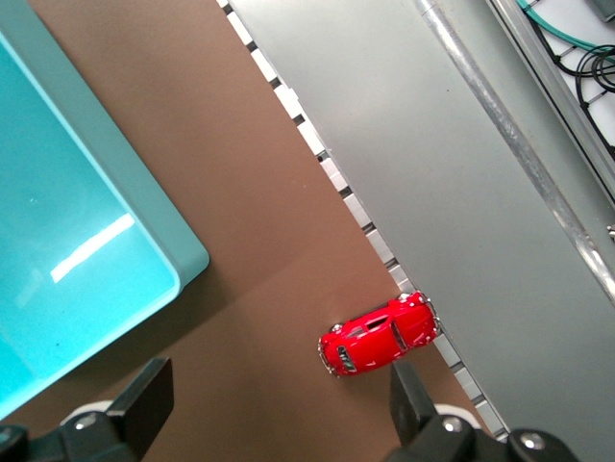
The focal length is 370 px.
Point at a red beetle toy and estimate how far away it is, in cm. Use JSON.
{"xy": [380, 334], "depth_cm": 32.1}
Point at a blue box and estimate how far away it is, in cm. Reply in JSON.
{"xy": [145, 207], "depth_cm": 28.1}
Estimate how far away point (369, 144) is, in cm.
108.0
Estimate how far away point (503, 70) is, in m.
1.040
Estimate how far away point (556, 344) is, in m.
1.104
